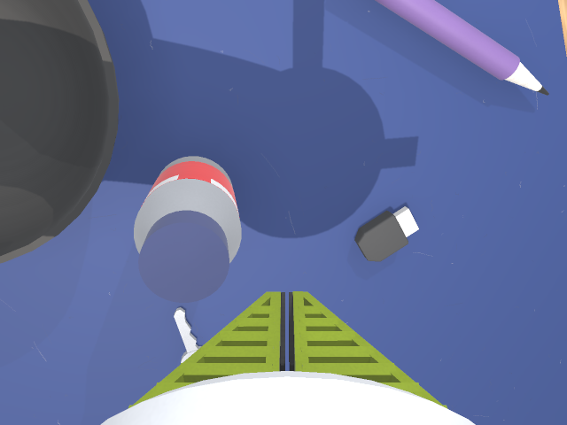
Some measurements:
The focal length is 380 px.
the bottle near (188,230) z-depth (millimetres)	126
depth at the plug near (385,234) (millimetres)	229
the marker near (464,40) distance to camera (millimetres)	198
camera-nearest of pixel (177,65) and pixel (540,212)	pixel (177,65)
